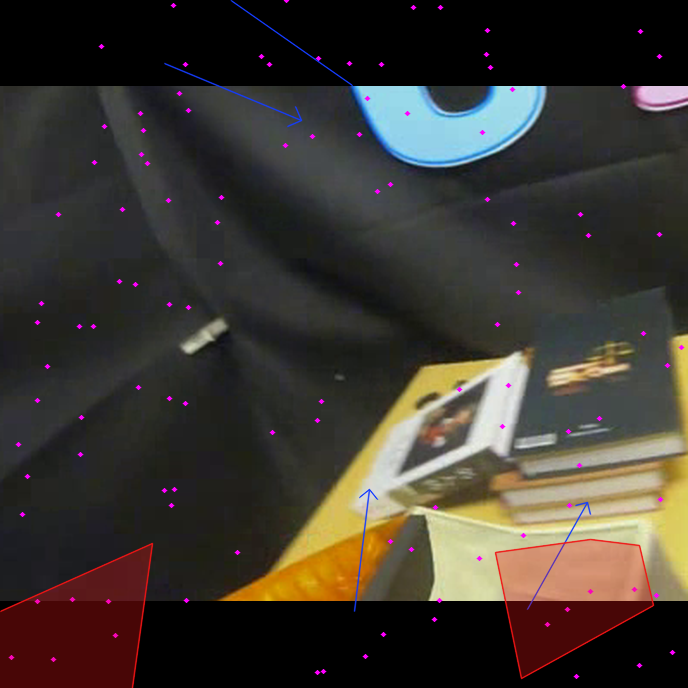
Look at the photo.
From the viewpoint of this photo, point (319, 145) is 89.7 cm away.
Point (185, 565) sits 101.1 cm from the camera.
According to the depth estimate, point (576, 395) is 51.8 cm from the camera.
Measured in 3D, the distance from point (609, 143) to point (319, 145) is 47.3 cm.
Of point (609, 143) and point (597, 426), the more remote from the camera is point (609, 143).
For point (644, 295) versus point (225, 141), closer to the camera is point (644, 295).
